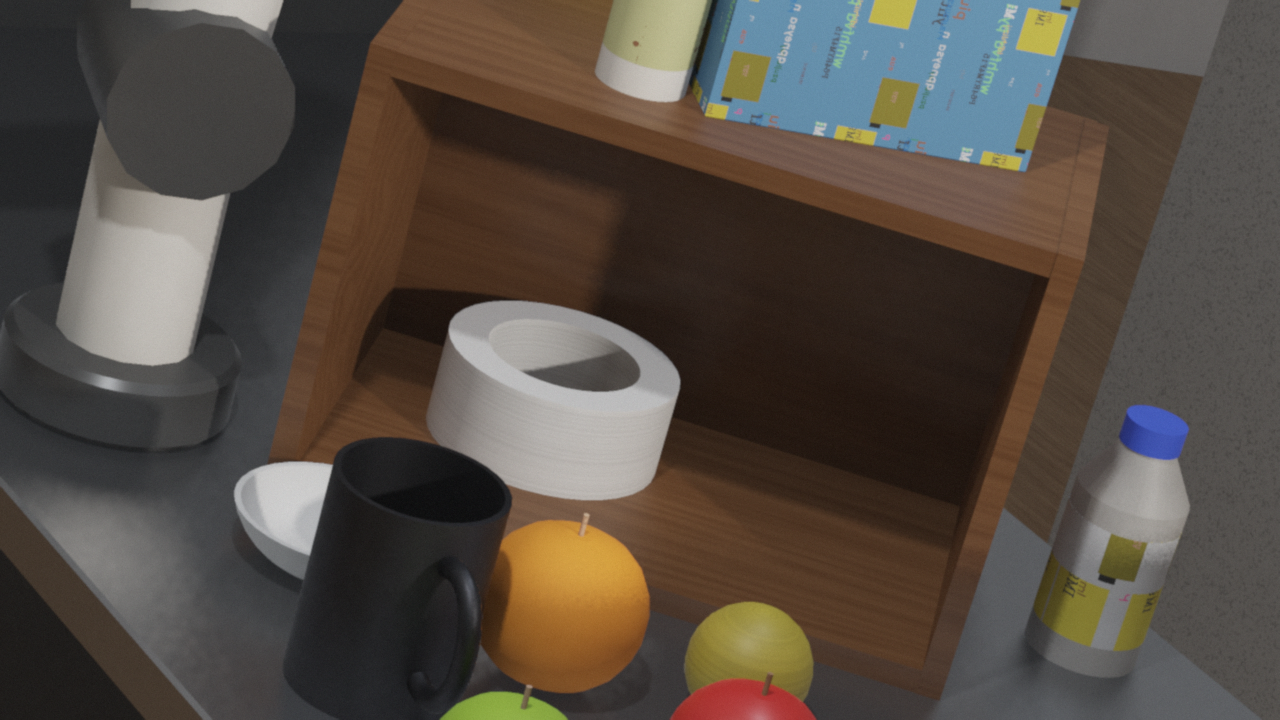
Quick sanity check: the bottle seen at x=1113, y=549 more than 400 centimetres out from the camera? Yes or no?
No.

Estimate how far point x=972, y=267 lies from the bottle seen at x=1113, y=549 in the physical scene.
17 centimetres.

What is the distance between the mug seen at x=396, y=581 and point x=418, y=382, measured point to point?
33 centimetres.

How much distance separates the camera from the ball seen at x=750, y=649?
174 centimetres.

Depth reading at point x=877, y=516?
198 centimetres.

